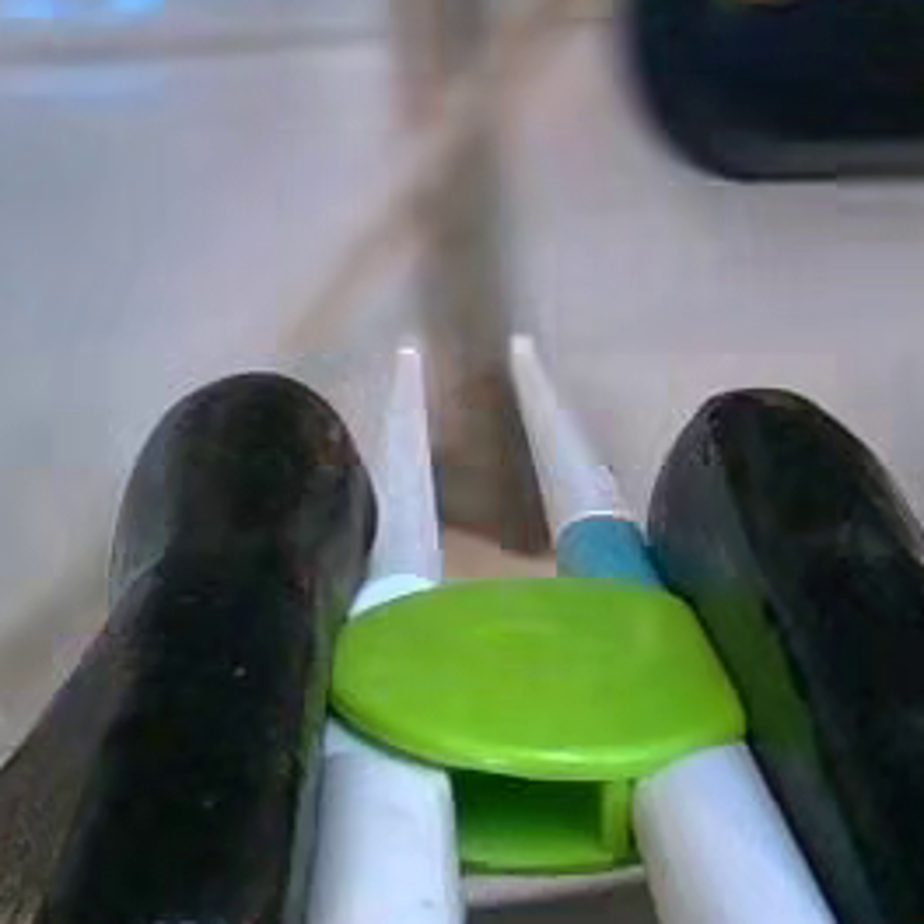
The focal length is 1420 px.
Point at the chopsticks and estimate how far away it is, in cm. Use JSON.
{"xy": [397, 915], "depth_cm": 6.5}
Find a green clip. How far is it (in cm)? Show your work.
Pixel: (537, 677)
Edge pixels: (348, 726), (743, 726)
Size in the image = 743 - 348 = 395 px
True size ≈ 2.2 cm
Depth = focal length · true size / size in the image = 1420 · 2.2 / 395 = 7.9 cm
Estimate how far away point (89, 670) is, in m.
0.074
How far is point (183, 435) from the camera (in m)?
0.096
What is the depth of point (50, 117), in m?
0.461
